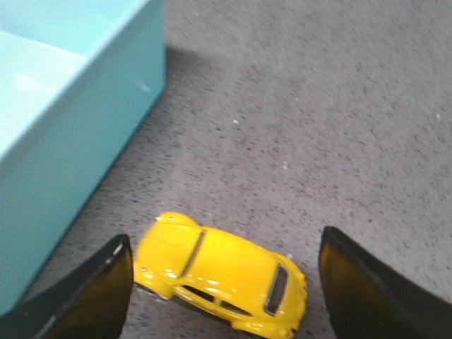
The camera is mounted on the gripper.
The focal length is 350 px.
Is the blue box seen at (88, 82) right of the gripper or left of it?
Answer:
left
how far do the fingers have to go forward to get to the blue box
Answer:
8.6 cm
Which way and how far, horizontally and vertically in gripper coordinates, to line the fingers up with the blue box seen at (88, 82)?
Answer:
left: 7.4 cm; up: 4.5 cm
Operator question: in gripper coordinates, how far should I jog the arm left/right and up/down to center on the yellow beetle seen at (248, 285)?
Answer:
right: 1.0 cm; down: 5.3 cm
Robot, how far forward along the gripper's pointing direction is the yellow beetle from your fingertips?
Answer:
4.9 cm
